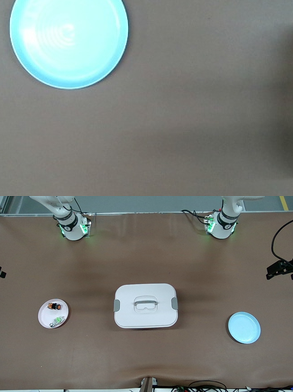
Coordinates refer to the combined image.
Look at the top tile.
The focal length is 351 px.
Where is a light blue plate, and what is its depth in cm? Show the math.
Pixel: (69, 26)
Edge pixels: (9, 28), (128, 28)
Size in pixels = 128 - 9 = 119 px
Actual size ≈ 18.6 cm
Distance from the camera = focal length * actual size / size in pixels = 351 * 18.6 / 119 = 54.9 cm
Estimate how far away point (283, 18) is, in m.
0.55
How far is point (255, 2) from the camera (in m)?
0.55
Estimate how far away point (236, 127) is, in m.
0.58
